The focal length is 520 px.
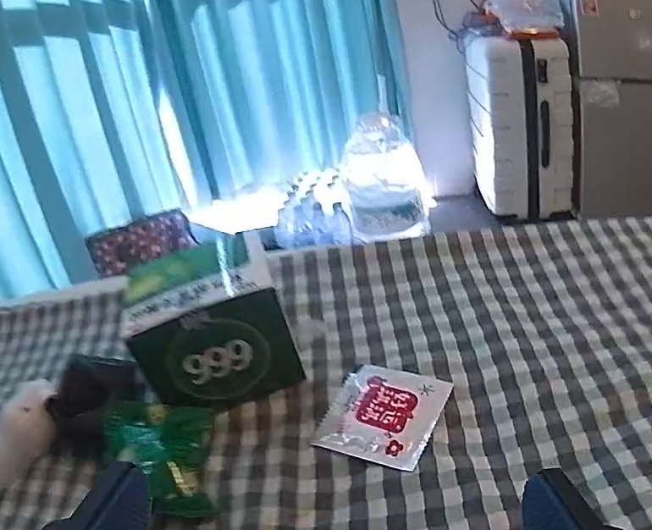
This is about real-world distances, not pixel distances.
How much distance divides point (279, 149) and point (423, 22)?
2.435 feet

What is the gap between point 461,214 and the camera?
1806 mm

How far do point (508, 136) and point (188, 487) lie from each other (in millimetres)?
1448

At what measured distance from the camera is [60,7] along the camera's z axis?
4.254ft

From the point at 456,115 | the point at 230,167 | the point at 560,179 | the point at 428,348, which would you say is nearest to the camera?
the point at 428,348

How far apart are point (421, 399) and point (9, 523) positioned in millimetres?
264

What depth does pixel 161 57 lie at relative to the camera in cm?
181.1

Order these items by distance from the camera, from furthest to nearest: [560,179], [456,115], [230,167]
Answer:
[230,167], [456,115], [560,179]

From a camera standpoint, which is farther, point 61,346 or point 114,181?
point 114,181

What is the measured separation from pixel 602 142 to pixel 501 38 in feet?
1.442

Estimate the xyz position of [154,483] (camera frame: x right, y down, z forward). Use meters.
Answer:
(-0.090, 0.111, 0.244)

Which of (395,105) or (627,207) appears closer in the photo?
(627,207)

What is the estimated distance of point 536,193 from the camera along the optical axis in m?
1.537

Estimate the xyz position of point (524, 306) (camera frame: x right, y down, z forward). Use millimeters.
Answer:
(133, 26, 334)

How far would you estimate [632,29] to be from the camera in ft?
4.094

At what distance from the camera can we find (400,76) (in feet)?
5.840

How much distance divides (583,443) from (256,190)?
77.57 inches

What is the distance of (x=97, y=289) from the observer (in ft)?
1.524

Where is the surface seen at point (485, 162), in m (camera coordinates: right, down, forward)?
(0.516, -0.344, 1.639)

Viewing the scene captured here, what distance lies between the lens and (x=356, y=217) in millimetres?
1527

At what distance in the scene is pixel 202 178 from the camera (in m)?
2.063

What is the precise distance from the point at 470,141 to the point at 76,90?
1357 mm

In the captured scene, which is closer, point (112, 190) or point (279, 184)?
point (112, 190)
